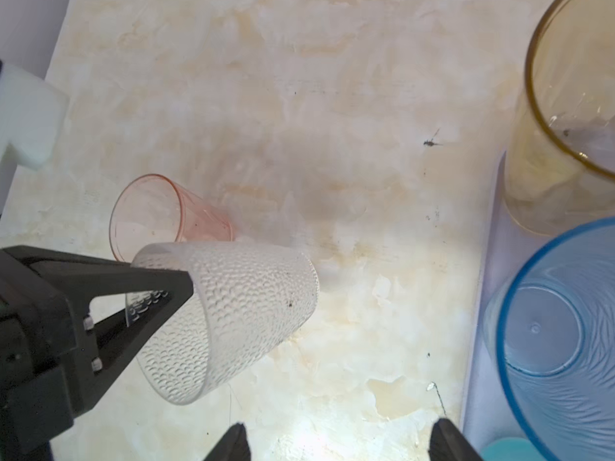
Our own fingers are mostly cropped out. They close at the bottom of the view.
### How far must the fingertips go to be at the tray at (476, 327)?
17.9 cm

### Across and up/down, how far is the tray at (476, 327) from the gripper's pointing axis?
right 10.3 cm; down 6.9 cm

